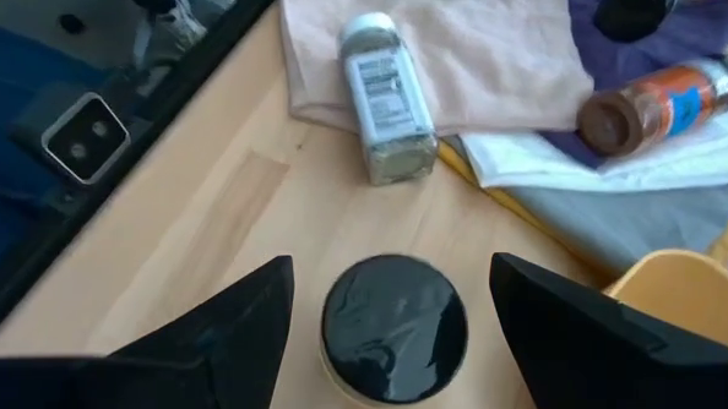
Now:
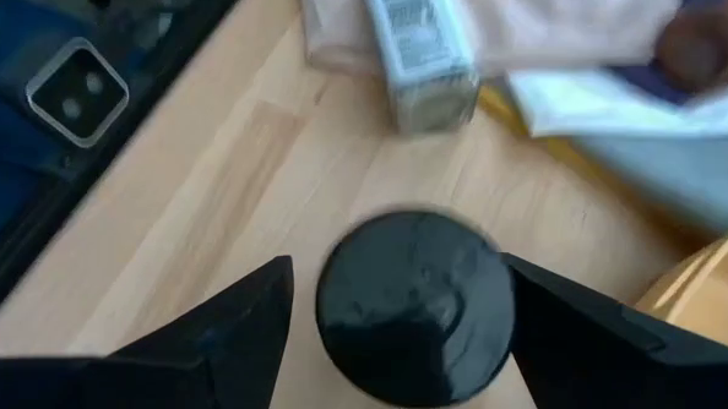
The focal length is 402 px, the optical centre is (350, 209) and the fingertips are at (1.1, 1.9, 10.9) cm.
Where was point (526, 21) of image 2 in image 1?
[476, 92]
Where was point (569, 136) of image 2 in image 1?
[510, 187]
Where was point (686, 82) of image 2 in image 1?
[600, 149]
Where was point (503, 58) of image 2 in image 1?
[457, 122]
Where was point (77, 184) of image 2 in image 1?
[76, 219]
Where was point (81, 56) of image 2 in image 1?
[92, 108]
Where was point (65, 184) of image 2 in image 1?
[64, 218]
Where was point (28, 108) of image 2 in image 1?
[43, 151]
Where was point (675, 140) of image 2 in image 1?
[593, 194]
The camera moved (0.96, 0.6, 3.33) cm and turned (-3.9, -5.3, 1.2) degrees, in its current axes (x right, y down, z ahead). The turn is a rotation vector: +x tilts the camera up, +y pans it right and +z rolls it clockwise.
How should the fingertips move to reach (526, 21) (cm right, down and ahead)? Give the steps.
Match in image 1: (476, 92)
Lens distortion: small
With the camera's turn undone = (476, 92) rotated by (3.9, 5.3, -1.2) degrees = (519, 54)
Disparity in y = 54 − 21 = 33 px
Pixels from centre = 54 − 209 = -155 px
Depth = (focal length × move down − pixels from centre × move ahead) / disparity = (402 × 0.6 − (-155) × 3.33) / 33 = (241.2 − (-516.15)) / 33 = 757.35 / 33 = 22.9 cm
Right of the camera ≈ 10.1 cm
Down from the camera ≈ -10.9 cm
From the fingertips = (right, down, depth) − fingertips = (10.1, -10.9, 22.9) − (1.1, 1.9, 10.9) = (9.0, -12.8, 12.0) cm
Would closing now pinch that exact spot? no
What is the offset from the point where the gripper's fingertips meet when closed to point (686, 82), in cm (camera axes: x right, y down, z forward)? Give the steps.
Match in image 1: (600, 149)
Lens distortion: small
With the camera's turn undone = (600, 149) rotated by (3.9, 5.3, -1.2) degrees = (657, 110)
Disparity in x = 657 − 686 = -29 px
Pixels from centre = 657 − 350 = 307 px
Depth = (focal length × move right − pixels from centre × move ahead) / disparity = (402 × 0.96 − 307 × 3.33) / (-29) = (385.92 − 1022.31) / (-29) = -636.39 / (-29) = 21.9 cm
Right of the camera ≈ 18.6 cm
Down from the camera ≈ -7.0 cm
From the fingertips = (right, down, depth) − fingertips = (18.6, -7.0, 21.9) − (1.1, 1.9, 10.9) = (17.5, -8.9, 11.0) cm
Would closing now pinch that exact spot? no
